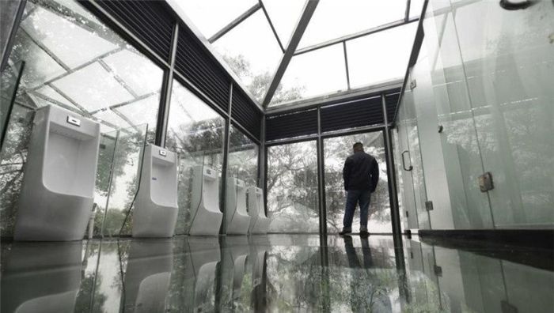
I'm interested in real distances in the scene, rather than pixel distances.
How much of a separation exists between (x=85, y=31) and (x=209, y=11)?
2.31 meters

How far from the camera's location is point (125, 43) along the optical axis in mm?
3393

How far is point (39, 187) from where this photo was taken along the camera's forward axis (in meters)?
1.75

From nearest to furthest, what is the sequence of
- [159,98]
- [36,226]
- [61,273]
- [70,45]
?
[61,273]
[36,226]
[70,45]
[159,98]

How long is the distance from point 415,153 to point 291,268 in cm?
350

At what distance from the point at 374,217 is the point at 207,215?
11.7 feet

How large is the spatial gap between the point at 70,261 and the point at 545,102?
6.25 ft

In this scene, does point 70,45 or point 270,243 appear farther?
point 70,45

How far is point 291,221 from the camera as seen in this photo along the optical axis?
616 centimetres

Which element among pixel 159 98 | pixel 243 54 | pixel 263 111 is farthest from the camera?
pixel 263 111

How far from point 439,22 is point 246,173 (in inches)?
176

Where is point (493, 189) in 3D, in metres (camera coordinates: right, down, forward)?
(1.28, 0.19, 1.59)

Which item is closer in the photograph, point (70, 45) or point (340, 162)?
point (70, 45)

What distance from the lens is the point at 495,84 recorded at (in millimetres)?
1473

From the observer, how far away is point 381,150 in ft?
19.6

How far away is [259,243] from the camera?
2.01 metres

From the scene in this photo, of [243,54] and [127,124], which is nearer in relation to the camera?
[127,124]

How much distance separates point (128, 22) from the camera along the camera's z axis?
3.37 metres

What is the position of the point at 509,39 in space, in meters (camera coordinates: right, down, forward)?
(1.16, -0.59, 1.34)

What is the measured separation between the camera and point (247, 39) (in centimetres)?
568

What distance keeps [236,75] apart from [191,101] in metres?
1.66

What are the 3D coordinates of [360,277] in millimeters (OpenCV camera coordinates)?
(194, 281, 625)

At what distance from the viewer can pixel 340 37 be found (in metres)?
6.19
